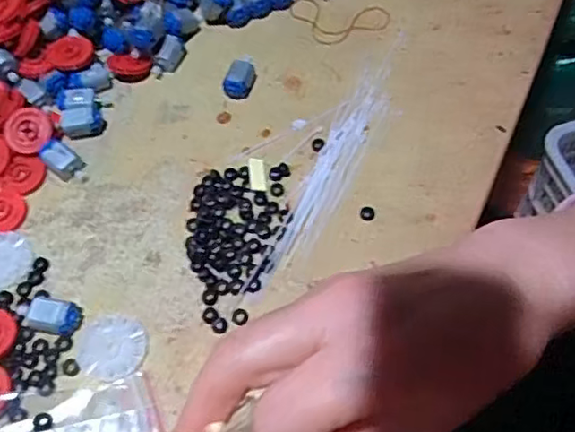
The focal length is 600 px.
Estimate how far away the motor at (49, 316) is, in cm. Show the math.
Endpoints: (26, 311), (81, 322)
Actual span ≈ 3.3 cm
Span in pixels = sqrt((81 - 26)^2 + (322 - 311)^2) = 56 px
Depth = focal length * actual span / span in pixels = 600 * 3.3 / 56 = 35.4 cm
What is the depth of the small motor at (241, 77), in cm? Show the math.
Endpoints: (249, 61), (230, 98)
Actual span ≈ 3.2 cm
Span in pixels = sqrt((249 - 230)^2 + (98 - 61)^2) = 42 px
Depth = focal length * actual span / span in pixels = 600 * 3.2 / 42 = 45.7 cm
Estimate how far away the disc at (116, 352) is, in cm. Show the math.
Endpoints: (75, 343), (148, 343)
Actual span ≈ 4.3 cm
Span in pixels = 148 - 75 = 73 px
Depth = focal length * actual span / span in pixels = 600 * 4.3 / 73 = 35.3 cm
